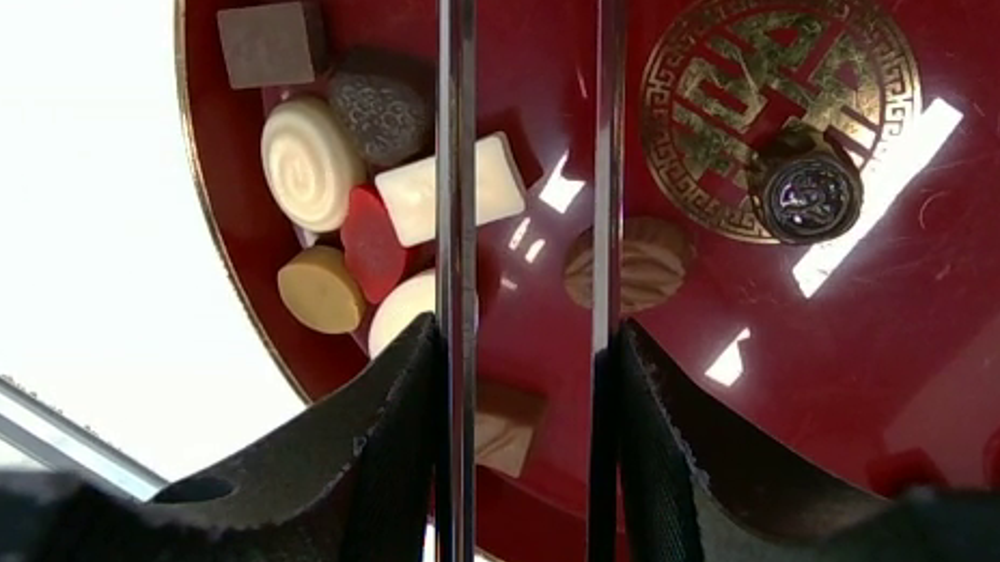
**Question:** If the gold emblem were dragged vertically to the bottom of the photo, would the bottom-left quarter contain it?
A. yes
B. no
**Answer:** B

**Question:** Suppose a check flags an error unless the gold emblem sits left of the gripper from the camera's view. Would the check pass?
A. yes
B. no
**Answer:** B

